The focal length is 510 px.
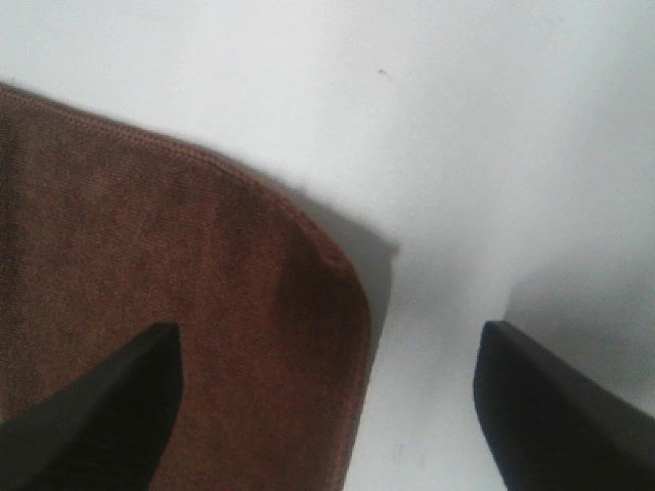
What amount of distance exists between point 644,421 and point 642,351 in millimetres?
42

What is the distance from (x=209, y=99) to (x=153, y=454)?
0.321 ft

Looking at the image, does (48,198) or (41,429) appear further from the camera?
(48,198)

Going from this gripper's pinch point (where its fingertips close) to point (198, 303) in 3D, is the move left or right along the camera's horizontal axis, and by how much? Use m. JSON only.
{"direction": "left", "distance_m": 0.040}

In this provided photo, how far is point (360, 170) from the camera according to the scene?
0.138m

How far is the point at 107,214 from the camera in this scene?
16.7 cm

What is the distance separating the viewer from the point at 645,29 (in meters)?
0.111

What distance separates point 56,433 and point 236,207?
84 millimetres

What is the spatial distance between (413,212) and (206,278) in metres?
0.066

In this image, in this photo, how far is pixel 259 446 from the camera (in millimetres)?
152

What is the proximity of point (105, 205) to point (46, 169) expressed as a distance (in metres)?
0.028

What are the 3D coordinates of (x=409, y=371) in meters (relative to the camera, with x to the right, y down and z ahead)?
(0.021, 0.038, 0.134)

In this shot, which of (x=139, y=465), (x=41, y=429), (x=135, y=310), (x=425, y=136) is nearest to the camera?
(x=41, y=429)

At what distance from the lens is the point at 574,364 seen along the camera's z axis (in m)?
0.119

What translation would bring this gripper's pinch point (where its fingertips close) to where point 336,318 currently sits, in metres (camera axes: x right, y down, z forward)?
(0.002, -0.007, 0.019)

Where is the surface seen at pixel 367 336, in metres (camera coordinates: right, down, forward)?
(0.011, 0.029, 0.136)

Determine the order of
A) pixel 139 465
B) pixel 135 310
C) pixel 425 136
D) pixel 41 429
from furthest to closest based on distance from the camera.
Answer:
pixel 135 310 → pixel 425 136 → pixel 139 465 → pixel 41 429

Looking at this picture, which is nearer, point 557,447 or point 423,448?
point 557,447

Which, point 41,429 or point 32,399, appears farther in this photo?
point 32,399

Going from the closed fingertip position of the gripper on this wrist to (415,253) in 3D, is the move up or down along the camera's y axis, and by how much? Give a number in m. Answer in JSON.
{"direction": "up", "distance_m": 0.025}

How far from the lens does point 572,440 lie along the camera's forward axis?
0.263 feet

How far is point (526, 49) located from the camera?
0.120 metres

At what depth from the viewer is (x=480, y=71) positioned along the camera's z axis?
0.124 m

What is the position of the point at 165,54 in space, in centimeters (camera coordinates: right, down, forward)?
(-5.0, -5.3, 15.9)

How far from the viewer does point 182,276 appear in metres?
0.157

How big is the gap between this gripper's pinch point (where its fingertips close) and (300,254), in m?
0.033

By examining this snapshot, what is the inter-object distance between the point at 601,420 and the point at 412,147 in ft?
0.249
